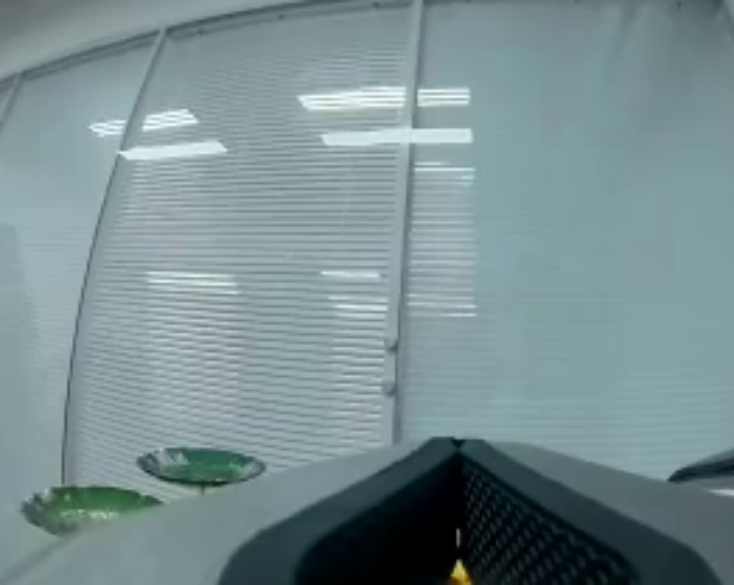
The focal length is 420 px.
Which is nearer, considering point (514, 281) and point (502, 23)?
point (514, 281)

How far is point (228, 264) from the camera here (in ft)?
4.048

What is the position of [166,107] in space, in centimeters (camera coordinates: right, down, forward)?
(-76.5, -65.8, 144.8)

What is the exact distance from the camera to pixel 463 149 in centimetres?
109.0

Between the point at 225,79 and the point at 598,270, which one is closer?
the point at 598,270

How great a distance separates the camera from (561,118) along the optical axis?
40.27 inches

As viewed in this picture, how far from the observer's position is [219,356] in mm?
1189

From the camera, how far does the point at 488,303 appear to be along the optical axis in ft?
3.287

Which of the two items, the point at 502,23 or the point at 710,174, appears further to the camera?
the point at 502,23

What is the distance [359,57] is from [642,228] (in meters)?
1.014

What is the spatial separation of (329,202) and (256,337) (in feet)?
1.373

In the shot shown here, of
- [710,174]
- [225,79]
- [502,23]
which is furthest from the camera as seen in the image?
[225,79]

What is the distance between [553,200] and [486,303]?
12.85 inches

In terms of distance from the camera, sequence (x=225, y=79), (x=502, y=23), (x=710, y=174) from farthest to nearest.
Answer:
(x=225, y=79), (x=502, y=23), (x=710, y=174)

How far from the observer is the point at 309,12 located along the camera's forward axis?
135.7cm

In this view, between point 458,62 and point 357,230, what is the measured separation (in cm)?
61.0

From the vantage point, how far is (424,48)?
118.9 cm

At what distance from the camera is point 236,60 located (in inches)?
55.16

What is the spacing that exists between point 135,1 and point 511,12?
1.763 metres

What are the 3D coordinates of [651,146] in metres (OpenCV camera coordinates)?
(0.768, -0.389, 0.936)

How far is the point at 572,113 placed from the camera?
3.336ft

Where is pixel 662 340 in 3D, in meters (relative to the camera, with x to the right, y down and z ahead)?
(0.697, 0.134, 0.859)

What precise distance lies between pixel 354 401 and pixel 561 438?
0.504 metres
